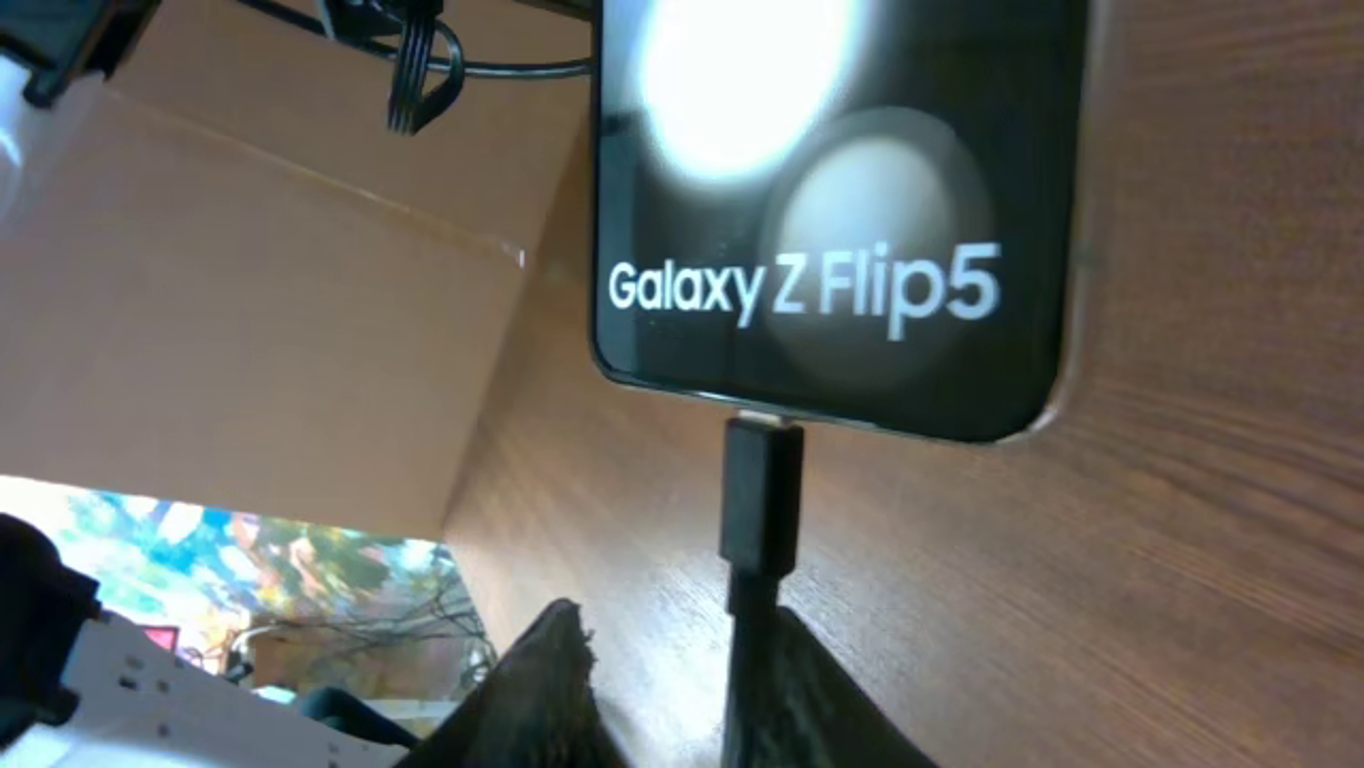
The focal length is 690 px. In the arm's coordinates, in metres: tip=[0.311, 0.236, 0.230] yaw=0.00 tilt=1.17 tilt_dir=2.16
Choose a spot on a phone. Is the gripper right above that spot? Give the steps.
Phone: at (836, 137)
Where the gripper would land: (1260, 682)
Offset right in the picture: about 0.046 m, after correcting for the viewing angle (in raw pixels, the point is left of the landing spot)
Offset up in the picture: about 0.045 m
Picture right, in the arm's axes = (cos(yaw), sin(yaw)) = (cos(0.00), sin(0.00)) = (1.000, 0.000)
Picture up, in the arm's axes = (-sin(yaw), cos(yaw)) = (0.000, 1.000)
Move = offset right * picture right + offset up * picture up = 0.046 * (1.000, 0.000) + 0.045 * (0.000, 1.000) = (0.046, 0.045) m
Target = tip + move = (0.311, 0.236) + (0.046, 0.045) = (0.357, 0.281) m
Distance to move = sqrt(0.046^2 + 0.045^2) = 0.064 m
Lined up (within 0.02 m)? 0.064 >= 0.02, so no
